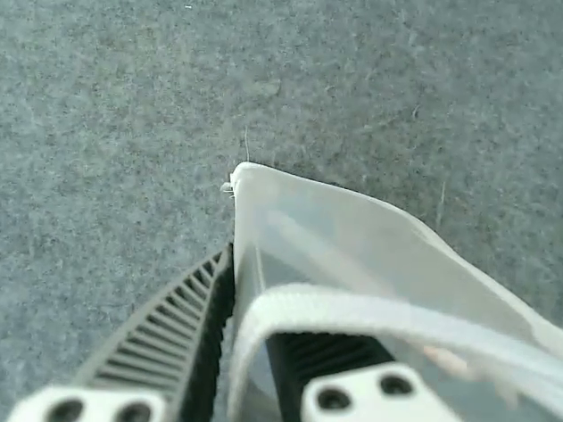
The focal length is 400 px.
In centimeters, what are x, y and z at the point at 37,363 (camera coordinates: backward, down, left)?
(-23.4, 8.9, 14.2)

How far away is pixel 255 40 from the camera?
25.5cm

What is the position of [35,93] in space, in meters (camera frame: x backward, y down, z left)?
(-0.244, -0.071, 0.149)

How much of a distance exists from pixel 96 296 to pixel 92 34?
0.160 meters

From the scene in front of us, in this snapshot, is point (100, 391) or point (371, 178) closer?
point (100, 391)

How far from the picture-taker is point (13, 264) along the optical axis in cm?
23.6

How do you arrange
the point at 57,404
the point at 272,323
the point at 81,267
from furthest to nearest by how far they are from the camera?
the point at 81,267
the point at 272,323
the point at 57,404

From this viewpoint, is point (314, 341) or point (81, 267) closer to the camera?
point (314, 341)

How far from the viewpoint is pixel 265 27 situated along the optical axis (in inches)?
10.07

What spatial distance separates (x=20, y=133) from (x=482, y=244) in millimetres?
291

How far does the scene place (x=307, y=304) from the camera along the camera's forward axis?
3.72 inches

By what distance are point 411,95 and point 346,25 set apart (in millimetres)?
61

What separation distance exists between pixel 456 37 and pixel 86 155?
0.244m

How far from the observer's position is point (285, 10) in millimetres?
258

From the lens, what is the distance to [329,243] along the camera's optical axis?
0.780 ft

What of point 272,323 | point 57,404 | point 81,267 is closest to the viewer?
point 57,404

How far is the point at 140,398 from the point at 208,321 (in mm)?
27

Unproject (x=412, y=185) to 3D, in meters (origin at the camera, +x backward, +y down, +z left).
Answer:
(-0.254, -0.016, -0.082)

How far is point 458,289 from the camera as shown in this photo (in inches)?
9.62

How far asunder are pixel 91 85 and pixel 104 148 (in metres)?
0.040

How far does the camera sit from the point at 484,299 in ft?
0.809

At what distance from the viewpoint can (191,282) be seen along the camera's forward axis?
0.113 m

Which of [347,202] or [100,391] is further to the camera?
[347,202]
